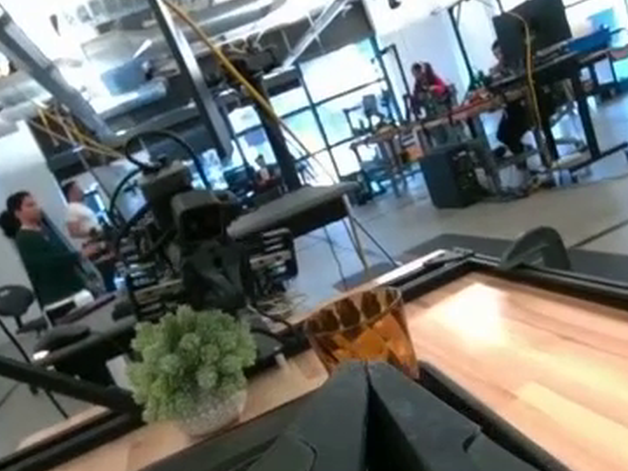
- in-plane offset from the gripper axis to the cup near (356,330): right by 2.3 centimetres, then down by 14.3 centimetres
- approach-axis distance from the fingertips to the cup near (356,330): 32.8 centimetres
